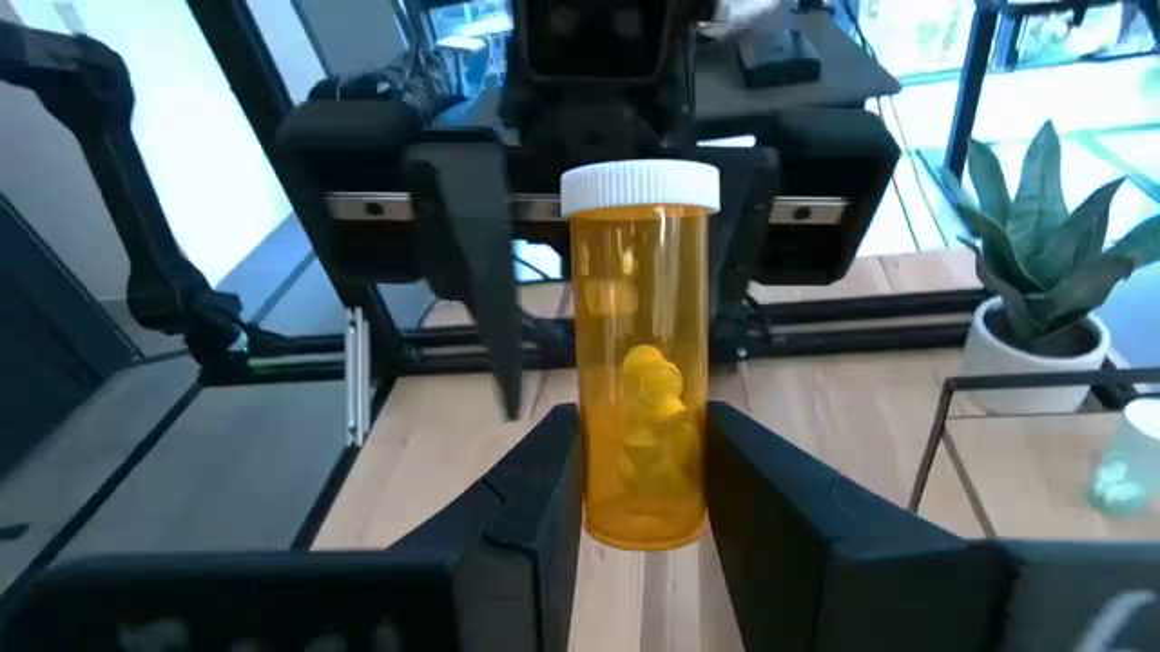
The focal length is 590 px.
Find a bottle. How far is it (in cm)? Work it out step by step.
Location: (638, 205)
Edge pixels: (639, 160), (639, 549)
Size in the image = 549 - 160 = 389 px
Real size ≈ 6.3 cm
Depth = focal length × real size / size in the image = 590 × 6.3 / 389 = 9.6 cm
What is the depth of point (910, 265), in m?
0.72
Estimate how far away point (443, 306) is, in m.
0.81
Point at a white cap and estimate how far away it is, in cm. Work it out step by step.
Location: (671, 182)
Edge pixels: (560, 188), (718, 184)
Size in the image = √((718 - 560)² + (188 - 184)²) = 158 px
Real size ≈ 2.6 cm
Depth = focal length × real size / size in the image = 590 × 2.6 / 158 = 9.7 cm
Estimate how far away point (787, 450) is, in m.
0.08
